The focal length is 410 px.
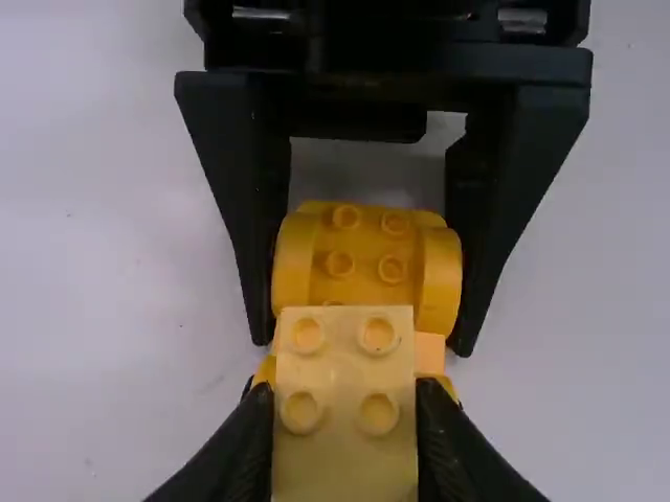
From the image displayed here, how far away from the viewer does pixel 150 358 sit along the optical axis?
0.457 feet

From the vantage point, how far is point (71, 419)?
5.18 inches

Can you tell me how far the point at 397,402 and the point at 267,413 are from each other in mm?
27

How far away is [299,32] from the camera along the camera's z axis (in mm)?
101

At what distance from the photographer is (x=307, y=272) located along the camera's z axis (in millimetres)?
122

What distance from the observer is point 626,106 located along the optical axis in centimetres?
18.4

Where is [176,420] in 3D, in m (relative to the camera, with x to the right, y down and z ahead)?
(-0.054, 0.054, 0.132)

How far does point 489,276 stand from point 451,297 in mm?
13

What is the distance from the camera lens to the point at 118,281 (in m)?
0.150

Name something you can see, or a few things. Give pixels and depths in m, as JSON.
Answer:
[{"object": "pale yellow four-stud brick", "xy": [343, 451], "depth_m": 0.084}]

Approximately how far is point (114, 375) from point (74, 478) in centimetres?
3.1

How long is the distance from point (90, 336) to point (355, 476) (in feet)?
0.361

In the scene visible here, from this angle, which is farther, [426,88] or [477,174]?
[477,174]

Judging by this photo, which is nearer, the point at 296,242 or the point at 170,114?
the point at 296,242

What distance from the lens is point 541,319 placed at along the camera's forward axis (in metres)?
0.146

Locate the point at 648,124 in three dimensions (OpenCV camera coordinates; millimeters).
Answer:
(135, -58, 180)

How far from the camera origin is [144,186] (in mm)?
165
